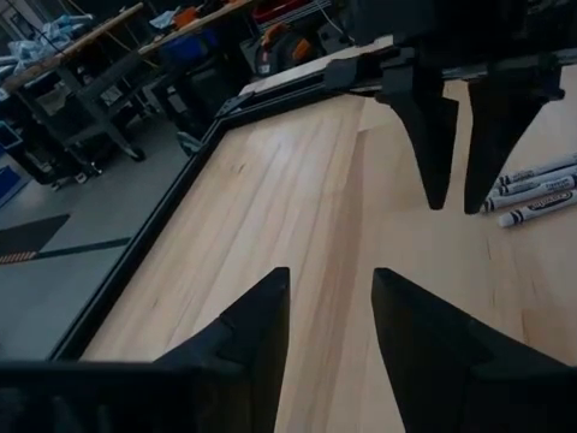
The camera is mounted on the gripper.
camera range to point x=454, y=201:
31.4cm
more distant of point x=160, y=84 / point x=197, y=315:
point x=160, y=84
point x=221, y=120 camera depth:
65.9cm
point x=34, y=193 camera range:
430.4cm
